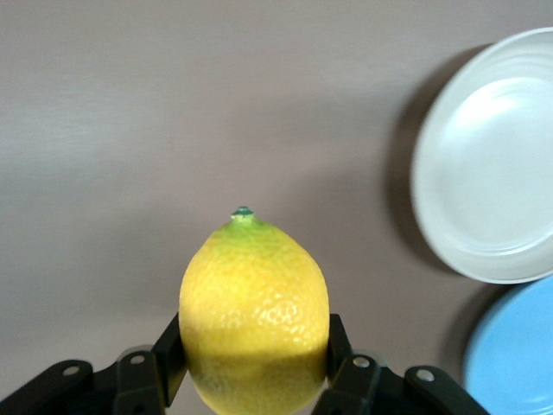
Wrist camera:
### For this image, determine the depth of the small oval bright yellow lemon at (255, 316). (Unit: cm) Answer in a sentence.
The small oval bright yellow lemon at (255, 316) sits 11.5cm from the camera.

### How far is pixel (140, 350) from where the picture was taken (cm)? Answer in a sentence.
The range from the camera to pixel (140, 350) is 11.6cm.

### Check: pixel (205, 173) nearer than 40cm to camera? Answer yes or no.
yes

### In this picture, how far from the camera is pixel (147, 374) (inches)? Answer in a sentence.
The distance from the camera to pixel (147, 374) is 4.0in.

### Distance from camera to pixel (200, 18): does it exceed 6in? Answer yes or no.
yes

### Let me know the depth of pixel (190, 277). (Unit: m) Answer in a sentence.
Pixel (190, 277) lies at roughly 0.129m from the camera.

